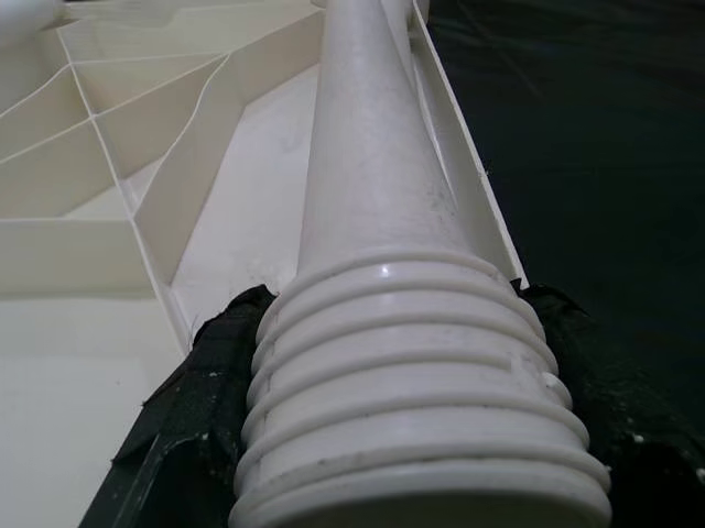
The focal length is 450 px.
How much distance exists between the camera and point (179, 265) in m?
0.148

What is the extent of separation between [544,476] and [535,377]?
0.48 inches

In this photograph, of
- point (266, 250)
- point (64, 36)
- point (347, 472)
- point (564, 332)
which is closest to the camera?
point (347, 472)

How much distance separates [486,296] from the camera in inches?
2.50

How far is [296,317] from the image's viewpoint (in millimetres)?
64

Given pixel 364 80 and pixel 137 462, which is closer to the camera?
pixel 137 462

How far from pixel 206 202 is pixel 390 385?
139mm

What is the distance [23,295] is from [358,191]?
12.6 cm

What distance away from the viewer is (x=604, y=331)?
0.231ft

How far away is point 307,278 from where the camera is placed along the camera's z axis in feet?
0.217

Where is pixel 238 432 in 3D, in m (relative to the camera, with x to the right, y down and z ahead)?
(-0.016, 0.024, 0.062)

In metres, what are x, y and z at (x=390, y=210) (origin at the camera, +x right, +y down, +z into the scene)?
(0.006, -0.008, 0.076)

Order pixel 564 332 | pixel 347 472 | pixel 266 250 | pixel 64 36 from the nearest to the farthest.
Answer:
pixel 347 472
pixel 564 332
pixel 266 250
pixel 64 36

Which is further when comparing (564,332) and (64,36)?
(64,36)

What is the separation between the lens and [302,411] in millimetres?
55

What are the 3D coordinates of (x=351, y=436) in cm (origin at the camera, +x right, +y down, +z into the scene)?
(0.0, 2.0, 5.1)

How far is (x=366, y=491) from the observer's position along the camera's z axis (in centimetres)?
4.9

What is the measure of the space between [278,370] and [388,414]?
0.060ft

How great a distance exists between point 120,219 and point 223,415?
0.093 meters

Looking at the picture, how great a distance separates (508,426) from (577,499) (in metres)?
0.012

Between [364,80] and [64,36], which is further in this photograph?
[64,36]

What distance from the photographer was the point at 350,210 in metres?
0.078

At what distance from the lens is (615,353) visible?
0.216ft
